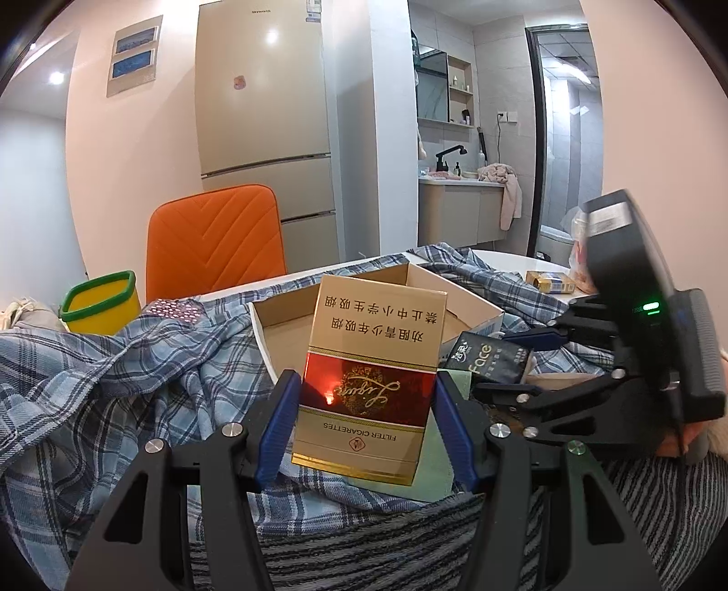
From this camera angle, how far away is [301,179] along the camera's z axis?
1007 millimetres

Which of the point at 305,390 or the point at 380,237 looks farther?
the point at 380,237

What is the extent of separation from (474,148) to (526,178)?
497mm

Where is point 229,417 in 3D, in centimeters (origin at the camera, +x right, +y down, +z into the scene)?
(-11.2, 9.6, 20.2)

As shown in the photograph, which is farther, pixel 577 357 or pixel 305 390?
pixel 577 357

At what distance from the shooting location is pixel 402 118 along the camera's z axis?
3.709ft

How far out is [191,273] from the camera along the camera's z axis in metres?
0.52

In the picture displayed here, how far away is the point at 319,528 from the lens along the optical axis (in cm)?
13.0

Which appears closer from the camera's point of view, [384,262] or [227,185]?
[384,262]

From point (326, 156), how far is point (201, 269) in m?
0.74

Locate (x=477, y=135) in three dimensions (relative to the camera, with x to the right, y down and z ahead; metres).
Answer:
(0.920, -1.346, 1.806)

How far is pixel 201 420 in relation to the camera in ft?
0.62

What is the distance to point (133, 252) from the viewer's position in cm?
117.0

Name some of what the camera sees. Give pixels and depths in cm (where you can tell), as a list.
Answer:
- tissue pack (489,364): 19.2 cm
- open cardboard box (291,318): 35.9 cm
- striped grey towel (364,559)
- plaid cloth (137,387): 17.5 cm
- orange chair (214,241): 50.9 cm

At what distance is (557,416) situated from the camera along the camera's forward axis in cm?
12.1

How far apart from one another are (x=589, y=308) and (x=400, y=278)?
0.29 meters

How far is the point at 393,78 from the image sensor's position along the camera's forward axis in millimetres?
1010

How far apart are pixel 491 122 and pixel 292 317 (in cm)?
222.9
